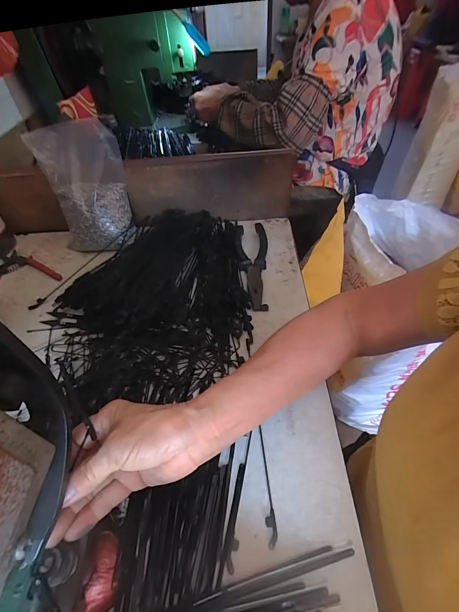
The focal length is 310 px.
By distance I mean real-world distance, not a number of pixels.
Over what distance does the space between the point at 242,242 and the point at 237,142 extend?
433 millimetres

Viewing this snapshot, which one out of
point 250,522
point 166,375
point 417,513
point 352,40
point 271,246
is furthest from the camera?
point 352,40

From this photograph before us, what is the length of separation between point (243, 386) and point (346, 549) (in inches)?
5.98

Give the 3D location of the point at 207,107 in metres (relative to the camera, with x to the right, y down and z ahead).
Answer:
(-0.059, -0.522, 0.809)

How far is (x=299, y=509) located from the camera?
0.269m

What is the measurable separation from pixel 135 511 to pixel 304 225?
0.632 metres

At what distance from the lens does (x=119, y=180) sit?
0.532 m

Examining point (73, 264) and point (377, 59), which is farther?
point (377, 59)

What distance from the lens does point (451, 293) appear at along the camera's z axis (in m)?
0.224

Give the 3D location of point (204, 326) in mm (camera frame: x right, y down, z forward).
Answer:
(-33, 27, 405)

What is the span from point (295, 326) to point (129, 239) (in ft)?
1.159

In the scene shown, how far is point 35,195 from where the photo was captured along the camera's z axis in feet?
1.841

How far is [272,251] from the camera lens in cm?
50.6

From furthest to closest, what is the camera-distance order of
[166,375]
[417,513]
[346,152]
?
1. [346,152]
2. [166,375]
3. [417,513]

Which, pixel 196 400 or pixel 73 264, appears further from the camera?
pixel 73 264

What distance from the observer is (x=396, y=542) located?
218 mm

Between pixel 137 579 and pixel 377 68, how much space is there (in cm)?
93.1

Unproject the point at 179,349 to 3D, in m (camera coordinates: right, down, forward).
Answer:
(-0.063, 0.055, 0.387)

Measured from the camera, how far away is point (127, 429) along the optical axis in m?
0.227

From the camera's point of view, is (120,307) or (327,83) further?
(327,83)

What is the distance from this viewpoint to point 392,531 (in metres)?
0.224

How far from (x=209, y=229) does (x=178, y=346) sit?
24.2cm

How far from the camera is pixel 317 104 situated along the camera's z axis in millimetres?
665
